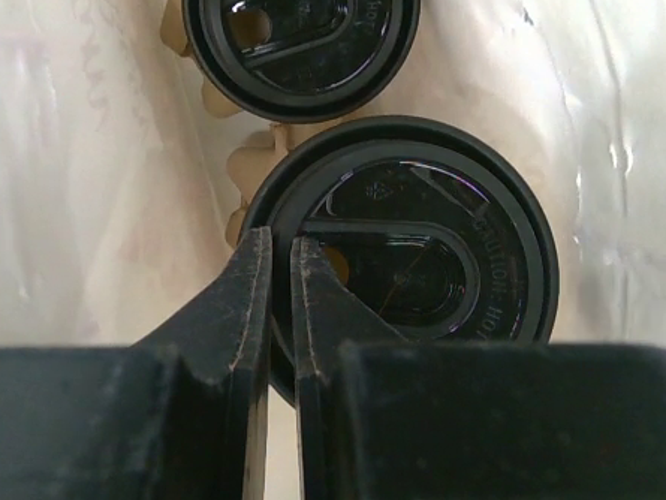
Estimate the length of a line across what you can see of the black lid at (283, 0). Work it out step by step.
Actual size ≈ 8.4 cm
Edge pixels: (184, 0), (419, 0)
Size in the image = 419 − 184 = 235 px
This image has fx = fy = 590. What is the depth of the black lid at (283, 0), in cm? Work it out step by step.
Distance from the camera = focal length × actual size / size in the image = 590 × 8.4 / 235 = 21.1 cm
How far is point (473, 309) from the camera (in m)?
0.148
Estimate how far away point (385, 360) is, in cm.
3.7
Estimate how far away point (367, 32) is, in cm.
21.1
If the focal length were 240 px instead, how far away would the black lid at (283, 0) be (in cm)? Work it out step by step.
Distance from the camera = focal length × actual size / size in the image = 240 × 8.4 / 235 = 8.6 cm
